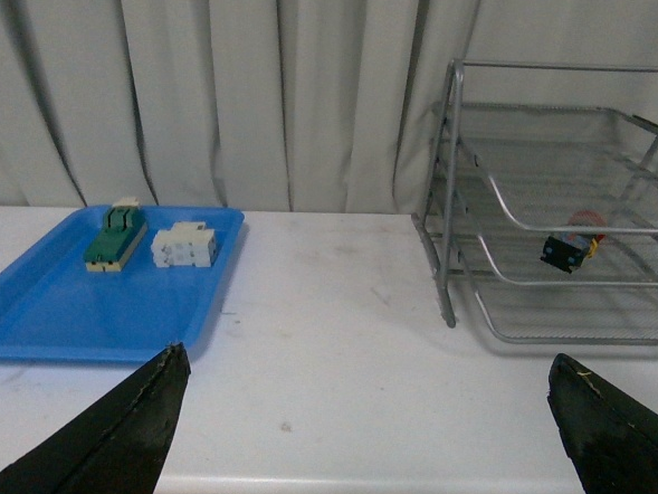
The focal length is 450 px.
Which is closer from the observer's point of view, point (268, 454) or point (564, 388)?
point (564, 388)

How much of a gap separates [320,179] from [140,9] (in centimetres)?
33.7

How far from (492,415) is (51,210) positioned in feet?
2.378

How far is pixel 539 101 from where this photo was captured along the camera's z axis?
2.106 ft

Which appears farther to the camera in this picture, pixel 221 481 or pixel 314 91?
pixel 314 91

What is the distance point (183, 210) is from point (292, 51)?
28.9 cm

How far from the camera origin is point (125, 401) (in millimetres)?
76

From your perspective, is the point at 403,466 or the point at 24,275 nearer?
the point at 403,466

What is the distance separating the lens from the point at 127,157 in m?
0.691

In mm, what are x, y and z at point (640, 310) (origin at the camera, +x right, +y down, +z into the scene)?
(390, 79, 558)

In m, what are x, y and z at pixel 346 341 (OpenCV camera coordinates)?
(0.019, 0.103, 0.487)

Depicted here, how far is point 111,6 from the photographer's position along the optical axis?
57.4 centimetres

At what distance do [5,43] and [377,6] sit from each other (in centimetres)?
49.7

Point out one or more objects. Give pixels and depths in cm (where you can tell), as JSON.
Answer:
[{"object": "blue tray", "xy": [30, 315], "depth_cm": 50.4}, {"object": "button", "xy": [572, 245], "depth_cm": 50.5}, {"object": "rack", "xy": [448, 262]}, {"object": "white terminal block", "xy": [183, 245], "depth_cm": 58.7}, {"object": "green-and-cream component", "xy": [116, 238], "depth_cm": 60.7}]

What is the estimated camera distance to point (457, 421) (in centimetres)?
40.2

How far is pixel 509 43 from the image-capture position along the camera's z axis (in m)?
0.604

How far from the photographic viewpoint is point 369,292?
567 millimetres

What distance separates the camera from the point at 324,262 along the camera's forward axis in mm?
626
